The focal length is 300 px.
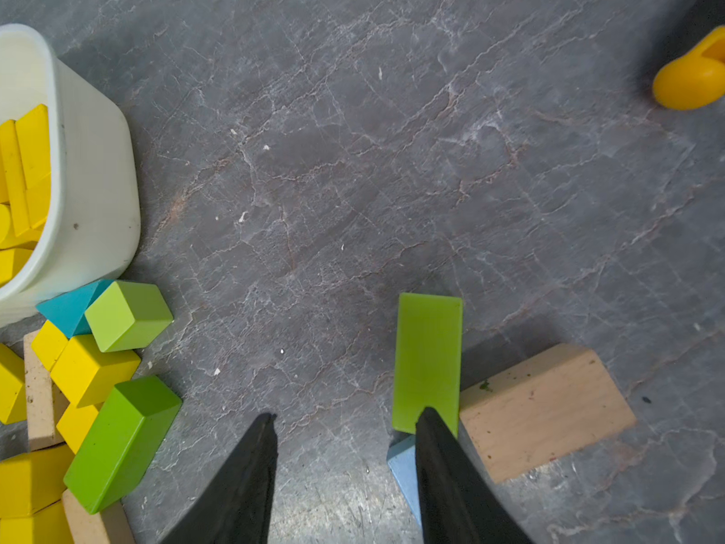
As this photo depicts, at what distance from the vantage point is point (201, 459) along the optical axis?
18.7 centimetres

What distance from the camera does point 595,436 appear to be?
0.424ft

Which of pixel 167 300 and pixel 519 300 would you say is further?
pixel 167 300

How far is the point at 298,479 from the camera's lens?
0.577 feet

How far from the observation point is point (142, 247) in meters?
0.213

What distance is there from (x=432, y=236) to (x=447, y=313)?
0.164 ft

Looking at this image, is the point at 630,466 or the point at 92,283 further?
the point at 92,283

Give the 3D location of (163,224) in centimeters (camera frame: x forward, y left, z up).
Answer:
(21.2, 14.5, 3.2)

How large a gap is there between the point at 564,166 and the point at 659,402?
11.4cm

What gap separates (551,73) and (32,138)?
351mm

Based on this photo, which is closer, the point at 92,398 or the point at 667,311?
the point at 667,311

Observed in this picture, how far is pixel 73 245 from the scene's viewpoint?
0.527ft

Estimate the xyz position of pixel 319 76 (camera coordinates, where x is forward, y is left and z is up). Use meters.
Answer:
(0.202, 0.030, 0.124)

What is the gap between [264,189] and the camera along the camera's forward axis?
200mm

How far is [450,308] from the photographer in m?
0.143

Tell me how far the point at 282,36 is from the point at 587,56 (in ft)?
0.628

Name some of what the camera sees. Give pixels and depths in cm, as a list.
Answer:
- tan block (541, 409): 13.3 cm
- flat green slab (427, 359): 14.3 cm

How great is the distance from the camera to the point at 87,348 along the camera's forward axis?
0.180 m
